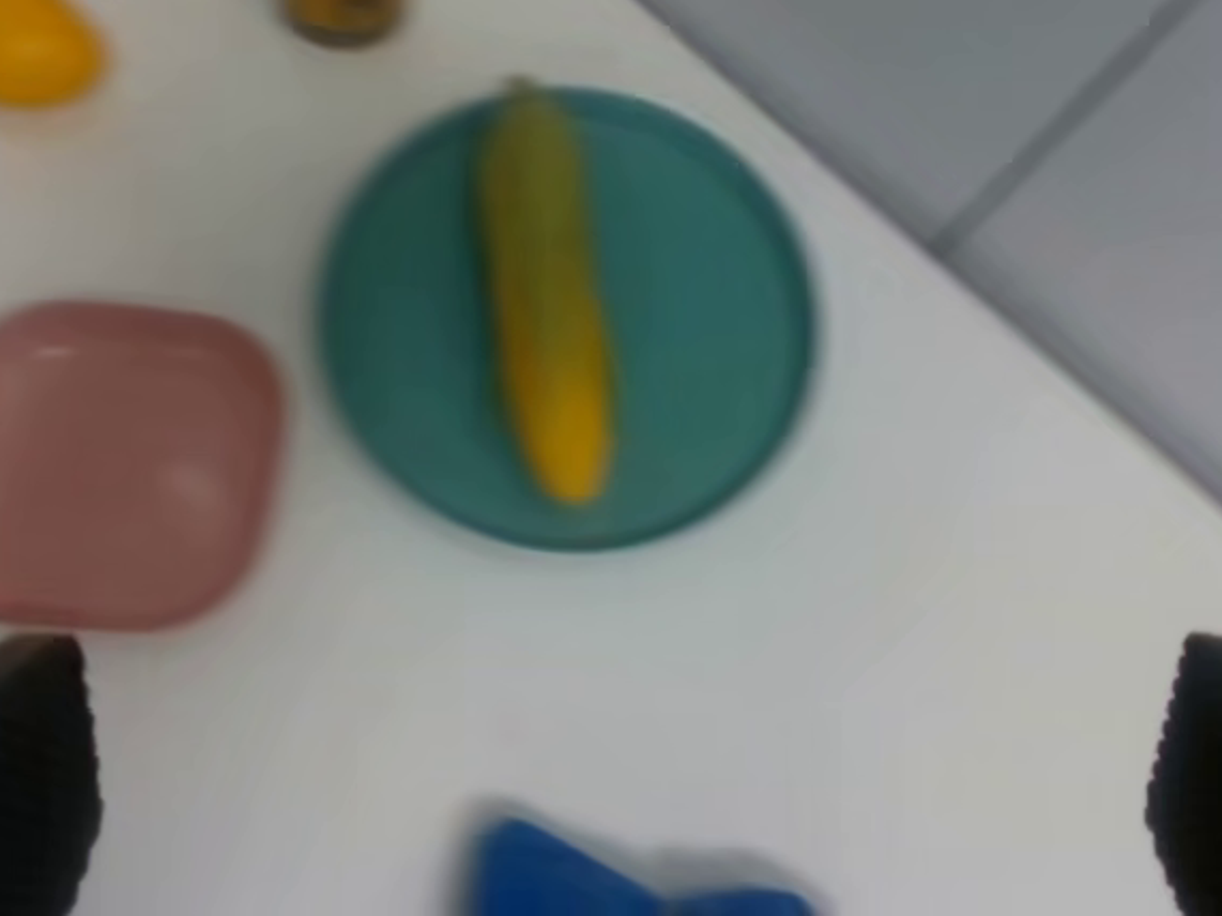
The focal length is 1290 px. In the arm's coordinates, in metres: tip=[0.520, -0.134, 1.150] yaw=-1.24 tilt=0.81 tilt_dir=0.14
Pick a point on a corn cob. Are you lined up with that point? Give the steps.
Corn cob: at (542, 317)
Spot straight below the gripper: (401, 912)
Offset right in the image ~ 0.045 m
Offset up in the image ~ 0.232 m
Image right, in the arm's axes = (cos(yaw), sin(yaw)) = (cos(-1.24), sin(-1.24)) = (0.325, -0.946)
Image up, in the arm's axes = (-sin(yaw), cos(yaw)) = (0.946, 0.325)
Move = offset right * image right + offset up * image up = 0.045 * (0.325, -0.946) + 0.232 * (0.946, 0.325) = (0.234, 0.033) m
New position = tip + move = (0.520, -0.134) + (0.234, 0.033) = (0.754, -0.101) m
Length of the move = sqrt(0.234**2 + 0.033**2) = 0.236 m
Lined up (within 0.02 m)? 0.236 >= 0.02, so no
